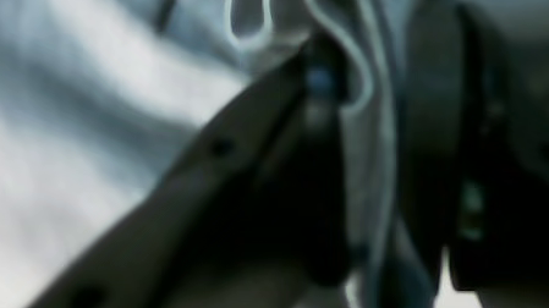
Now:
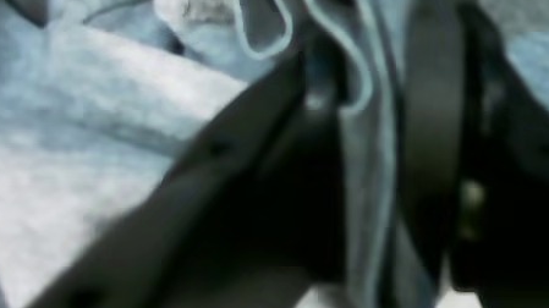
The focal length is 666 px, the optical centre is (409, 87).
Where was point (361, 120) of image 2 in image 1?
moved
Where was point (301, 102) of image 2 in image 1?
on the gripper
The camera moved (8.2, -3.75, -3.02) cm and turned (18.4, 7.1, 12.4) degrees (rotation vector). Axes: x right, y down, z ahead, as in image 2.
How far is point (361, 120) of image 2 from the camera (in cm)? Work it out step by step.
Match in image 1: it moved, so can't triangulate
Depth ≈ 9.6 cm
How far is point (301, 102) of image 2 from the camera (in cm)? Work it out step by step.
Match in image 1: it moves with the camera, so can't triangulate
Depth ≈ 9.6 cm
